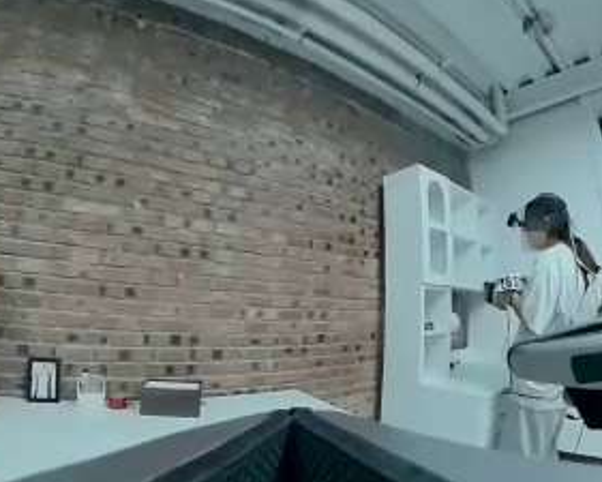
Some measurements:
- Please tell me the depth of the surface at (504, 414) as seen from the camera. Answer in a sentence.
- The range from the camera to the surface at (504, 414) is 1.163m.
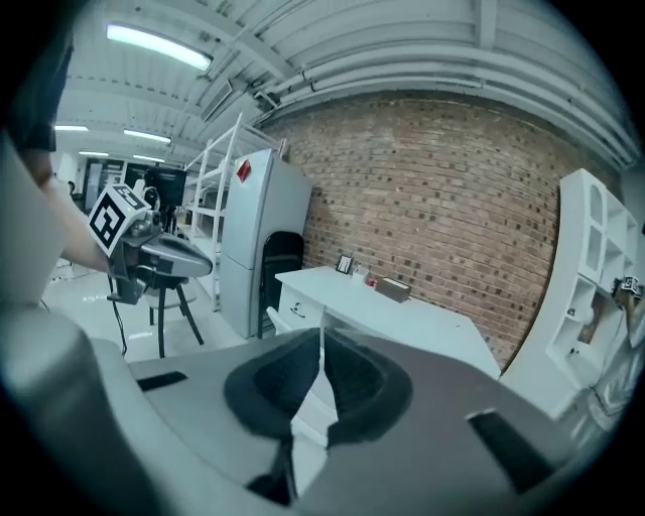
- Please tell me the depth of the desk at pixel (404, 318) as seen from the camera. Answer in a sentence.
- The range from the camera to the desk at pixel (404, 318) is 0.663m.
